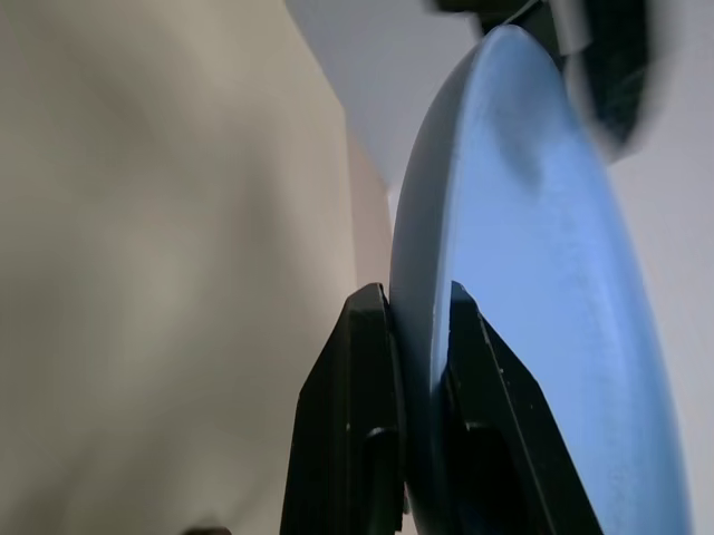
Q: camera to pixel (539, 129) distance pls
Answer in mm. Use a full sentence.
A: Relative to the camera, pixel (539, 129) sits at a depth of 163mm.
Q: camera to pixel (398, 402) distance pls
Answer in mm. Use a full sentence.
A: Relative to the camera, pixel (398, 402) sits at a depth of 61mm.
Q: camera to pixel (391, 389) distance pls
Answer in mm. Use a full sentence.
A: Relative to the camera, pixel (391, 389) sits at a depth of 61mm.
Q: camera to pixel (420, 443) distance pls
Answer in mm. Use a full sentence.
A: Relative to the camera, pixel (420, 443) sits at a depth of 64mm.
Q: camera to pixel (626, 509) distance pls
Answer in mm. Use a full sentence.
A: Relative to the camera, pixel (626, 509) sits at a depth of 164mm.
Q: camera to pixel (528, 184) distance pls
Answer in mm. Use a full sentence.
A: Relative to the camera, pixel (528, 184) sits at a depth of 169mm.
